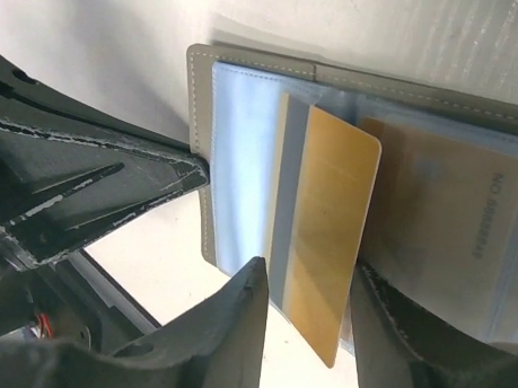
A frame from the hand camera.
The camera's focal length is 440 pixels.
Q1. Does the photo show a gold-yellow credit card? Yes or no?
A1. yes

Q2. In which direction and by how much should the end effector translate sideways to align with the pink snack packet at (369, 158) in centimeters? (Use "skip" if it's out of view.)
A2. skip

